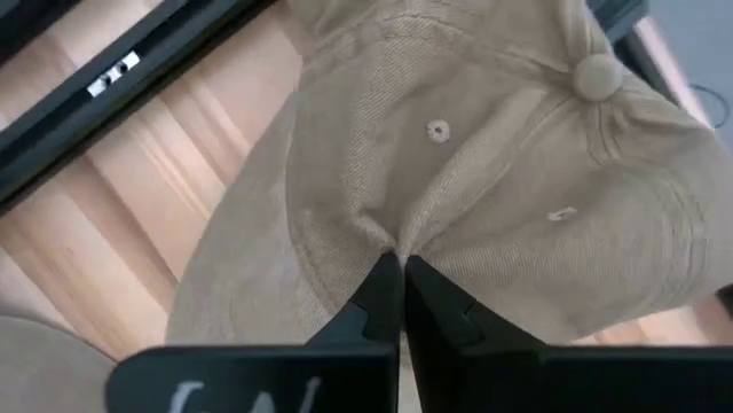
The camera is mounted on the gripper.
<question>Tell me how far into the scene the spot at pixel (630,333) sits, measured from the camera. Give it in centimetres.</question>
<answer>20.2 centimetres</answer>
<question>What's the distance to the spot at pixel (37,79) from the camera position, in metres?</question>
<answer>0.182 metres</answer>
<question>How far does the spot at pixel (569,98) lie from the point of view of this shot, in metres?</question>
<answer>0.144 metres</answer>
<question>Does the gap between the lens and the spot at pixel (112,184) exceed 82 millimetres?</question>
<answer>yep</answer>
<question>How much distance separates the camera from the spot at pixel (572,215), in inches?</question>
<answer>5.3 inches</answer>
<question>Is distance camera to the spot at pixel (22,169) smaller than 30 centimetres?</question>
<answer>yep</answer>
